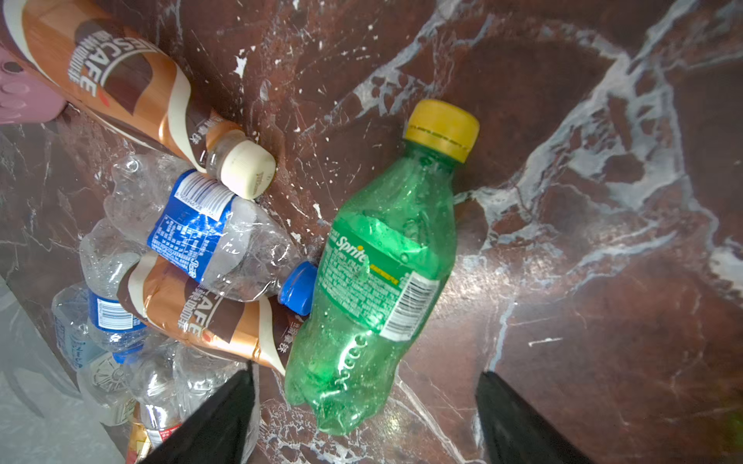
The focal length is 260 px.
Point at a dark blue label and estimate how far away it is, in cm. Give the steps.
Pixel: (187, 234)
Edges: (164, 210), (220, 237)
Size in the image = sqrt((220 - 164)^2 + (237 - 210)^2) = 62 px
Physical size: about 3.9 cm
Distance from the camera = focal length * physical size / size in the image = 260 * 3.9 / 62 = 16.4 cm
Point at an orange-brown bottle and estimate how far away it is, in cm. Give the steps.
Pixel: (112, 73)
Edges: (109, 128), (163, 53)
Size in the image = sqrt((163 - 109)^2 + (128 - 53)^2) = 92 px
Physical size: about 5.3 cm
Distance from the camera = focal length * physical size / size in the image = 260 * 5.3 / 92 = 15.0 cm
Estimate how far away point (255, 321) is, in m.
0.183
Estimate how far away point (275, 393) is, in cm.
25.7
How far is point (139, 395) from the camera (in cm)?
23.5
